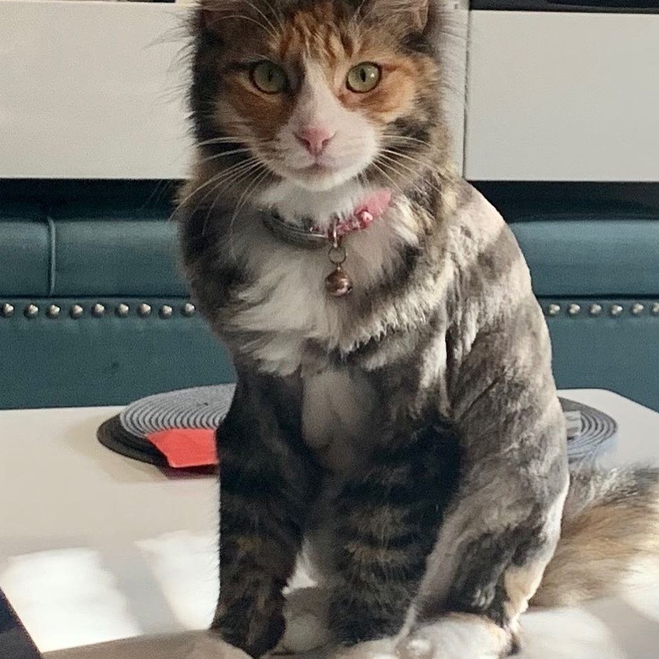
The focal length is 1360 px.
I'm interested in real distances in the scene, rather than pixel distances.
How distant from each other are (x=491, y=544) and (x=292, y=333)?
0.63 feet

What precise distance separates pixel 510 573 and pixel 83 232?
1.42 m

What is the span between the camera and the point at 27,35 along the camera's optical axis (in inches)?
90.3

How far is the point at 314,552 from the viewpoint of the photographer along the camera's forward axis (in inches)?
34.0

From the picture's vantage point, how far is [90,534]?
112cm

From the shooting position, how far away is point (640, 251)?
7.53 ft

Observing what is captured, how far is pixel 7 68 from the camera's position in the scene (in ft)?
7.54

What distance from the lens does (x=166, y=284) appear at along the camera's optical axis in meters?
2.19

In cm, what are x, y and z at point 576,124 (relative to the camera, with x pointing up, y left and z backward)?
(38, -45, -249)

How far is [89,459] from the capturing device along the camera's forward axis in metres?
1.32

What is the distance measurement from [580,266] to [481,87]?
15.5 inches

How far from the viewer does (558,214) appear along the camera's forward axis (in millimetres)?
2412

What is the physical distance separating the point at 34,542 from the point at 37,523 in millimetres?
44

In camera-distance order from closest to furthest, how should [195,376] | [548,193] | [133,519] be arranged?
[133,519]
[195,376]
[548,193]

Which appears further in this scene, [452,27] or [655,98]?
[655,98]

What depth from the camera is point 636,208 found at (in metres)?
2.50

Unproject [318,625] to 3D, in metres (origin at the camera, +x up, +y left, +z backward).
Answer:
(-0.19, 0.01, -0.87)

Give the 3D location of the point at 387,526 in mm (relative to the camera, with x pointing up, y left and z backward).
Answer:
(-115, -34, -796)

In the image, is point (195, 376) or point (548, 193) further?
point (548, 193)

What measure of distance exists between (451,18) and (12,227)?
4.71 ft

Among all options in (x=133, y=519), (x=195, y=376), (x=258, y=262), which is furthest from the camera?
(x=195, y=376)

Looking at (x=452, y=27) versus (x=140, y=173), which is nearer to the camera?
(x=452, y=27)

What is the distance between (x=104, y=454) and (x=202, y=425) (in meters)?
0.10
